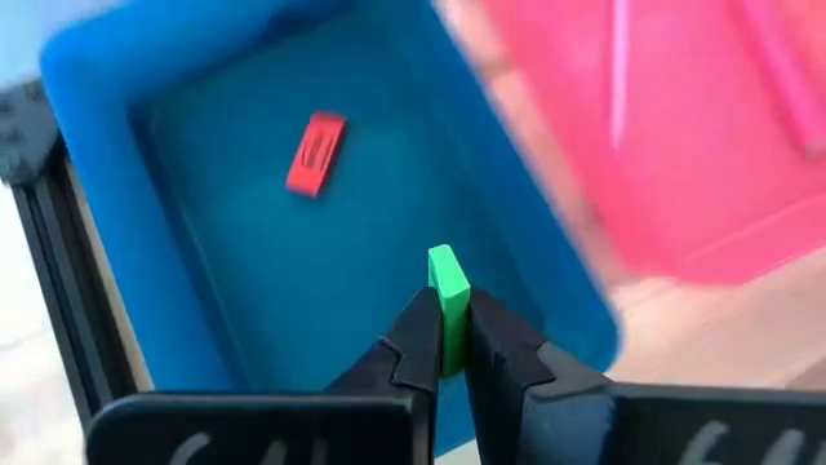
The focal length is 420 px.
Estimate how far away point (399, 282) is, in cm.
23.9
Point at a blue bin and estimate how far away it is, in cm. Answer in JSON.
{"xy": [116, 129], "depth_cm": 23.4}
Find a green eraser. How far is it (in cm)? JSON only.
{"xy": [447, 287], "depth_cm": 9.4}
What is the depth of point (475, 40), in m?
0.262
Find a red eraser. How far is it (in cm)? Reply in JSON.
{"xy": [316, 154], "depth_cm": 24.5}
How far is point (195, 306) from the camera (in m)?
0.230
